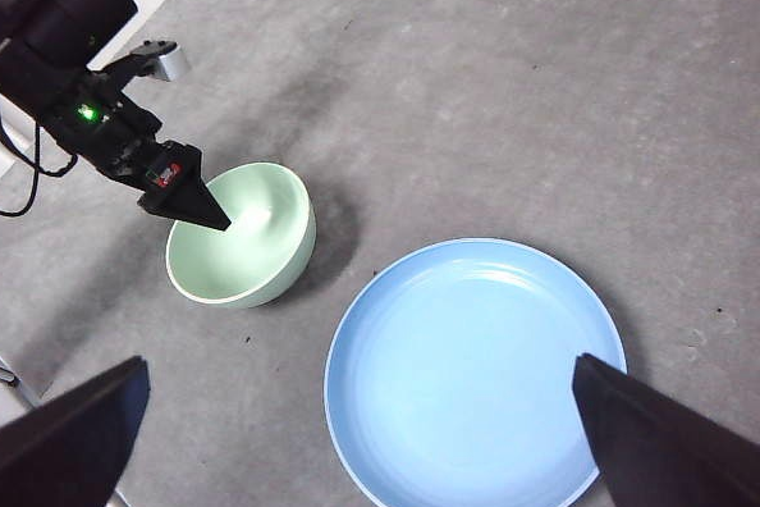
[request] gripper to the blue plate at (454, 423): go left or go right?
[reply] Right.
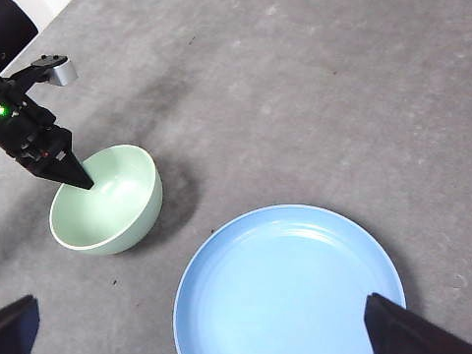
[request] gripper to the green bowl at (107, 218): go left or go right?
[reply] Left.
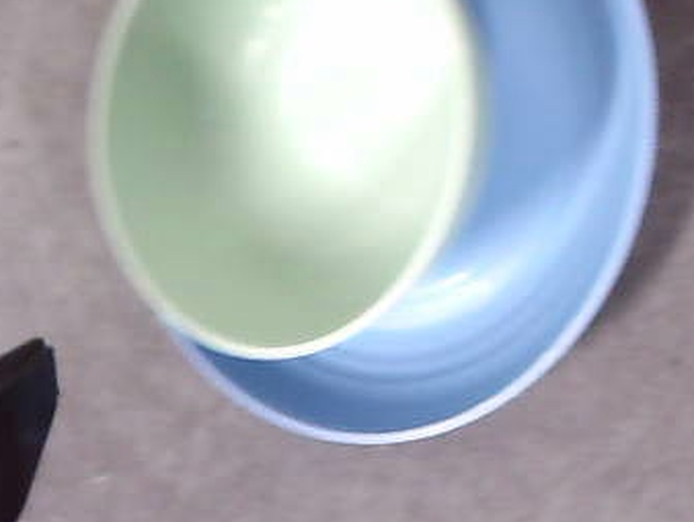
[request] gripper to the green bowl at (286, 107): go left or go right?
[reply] Left.
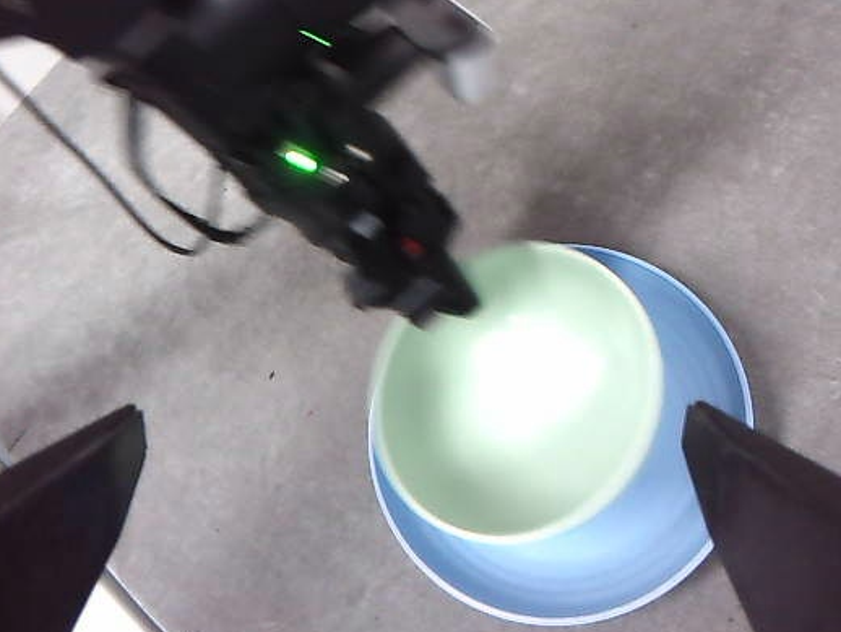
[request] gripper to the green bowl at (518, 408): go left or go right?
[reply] Right.
